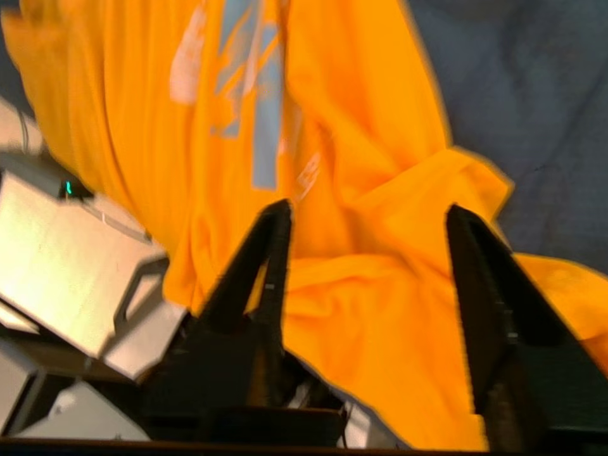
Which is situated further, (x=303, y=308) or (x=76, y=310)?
(x=76, y=310)

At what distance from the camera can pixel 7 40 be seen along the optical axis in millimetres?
317

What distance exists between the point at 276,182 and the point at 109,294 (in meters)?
1.063

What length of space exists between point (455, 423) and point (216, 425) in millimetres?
215

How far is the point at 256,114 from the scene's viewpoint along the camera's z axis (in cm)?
25.9

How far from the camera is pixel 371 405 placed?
253 millimetres

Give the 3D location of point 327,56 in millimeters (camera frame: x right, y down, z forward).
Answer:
(14, -100, 238)

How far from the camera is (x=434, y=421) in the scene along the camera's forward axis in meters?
0.240

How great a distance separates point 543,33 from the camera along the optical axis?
0.706ft

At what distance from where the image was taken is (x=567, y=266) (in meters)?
0.200

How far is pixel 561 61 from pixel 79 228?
1231mm

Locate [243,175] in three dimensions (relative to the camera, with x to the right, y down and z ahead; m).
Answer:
(-0.039, -0.034, 0.269)

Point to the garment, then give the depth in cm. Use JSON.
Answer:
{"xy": [338, 159], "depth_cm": 23.9}

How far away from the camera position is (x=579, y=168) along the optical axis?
0.701ft

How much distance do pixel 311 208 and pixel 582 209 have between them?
155mm

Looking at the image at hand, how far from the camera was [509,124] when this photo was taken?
0.739 ft

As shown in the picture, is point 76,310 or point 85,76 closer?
point 85,76

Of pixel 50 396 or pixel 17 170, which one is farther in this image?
pixel 17 170
